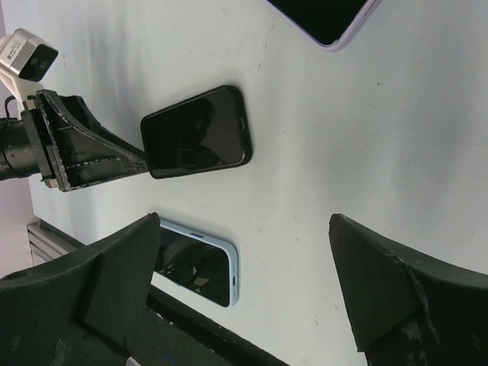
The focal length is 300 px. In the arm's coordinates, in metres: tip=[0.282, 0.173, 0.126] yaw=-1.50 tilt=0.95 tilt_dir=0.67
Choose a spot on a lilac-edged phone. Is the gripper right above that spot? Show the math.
Lilac-edged phone: pixel (331, 22)
Spot straight below the gripper: (333, 188)
Error right in the image: about 0.001 m
Error up in the image: about 0.117 m
Image right, in the arm's axes = (cos(yaw), sin(yaw)) = (cos(-1.50), sin(-1.50)) = (0.071, -0.997)
Image up, in the arm's axes = (-sin(yaw), cos(yaw)) = (0.997, 0.071)
Move = error right * image right + error up * image up = 0.001 * (0.071, -0.997) + 0.117 * (0.997, 0.071) = (0.117, 0.007) m
New position = tip + move = (0.282, 0.173) + (0.117, 0.007) = (0.399, 0.180) m
Distance to move = sqrt(0.117^2 + 0.007^2) = 0.117 m
Lined up (within 0.02 m)? 0.117 >= 0.02, so no
